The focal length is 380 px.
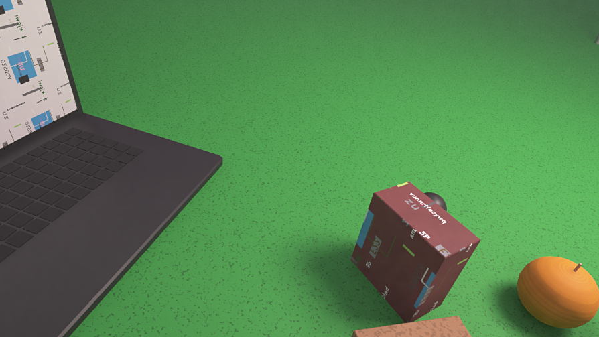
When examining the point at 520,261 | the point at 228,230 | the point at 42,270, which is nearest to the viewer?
the point at 42,270

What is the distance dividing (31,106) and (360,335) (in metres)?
0.47

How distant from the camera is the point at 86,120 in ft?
1.77

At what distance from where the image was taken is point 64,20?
0.88 metres

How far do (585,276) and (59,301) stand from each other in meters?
0.48

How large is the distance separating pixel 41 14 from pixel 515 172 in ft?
2.37

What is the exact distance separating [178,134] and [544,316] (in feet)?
1.66

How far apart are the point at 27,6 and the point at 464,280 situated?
0.59 m

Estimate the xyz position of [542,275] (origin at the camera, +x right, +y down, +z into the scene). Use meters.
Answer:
(0.237, 0.105, 0.371)

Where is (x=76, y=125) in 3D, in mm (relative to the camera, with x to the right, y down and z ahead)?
(-310, -60, 528)

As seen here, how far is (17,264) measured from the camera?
13.41 inches

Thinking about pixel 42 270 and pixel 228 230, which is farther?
pixel 228 230

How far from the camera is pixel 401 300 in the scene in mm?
364

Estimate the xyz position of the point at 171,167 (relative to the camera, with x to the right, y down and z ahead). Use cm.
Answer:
(-16.3, -0.1, 48.5)

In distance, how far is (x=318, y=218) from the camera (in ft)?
1.54

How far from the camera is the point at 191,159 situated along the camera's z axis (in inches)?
19.93

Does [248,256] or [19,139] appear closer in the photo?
[248,256]

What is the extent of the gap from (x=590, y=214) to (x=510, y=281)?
0.24 meters

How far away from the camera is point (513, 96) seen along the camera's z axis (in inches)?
36.30

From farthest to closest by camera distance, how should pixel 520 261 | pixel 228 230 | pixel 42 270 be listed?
1. pixel 520 261
2. pixel 228 230
3. pixel 42 270

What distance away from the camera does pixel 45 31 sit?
476 millimetres

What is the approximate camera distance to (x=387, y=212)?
354 mm

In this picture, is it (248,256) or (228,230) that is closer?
(248,256)
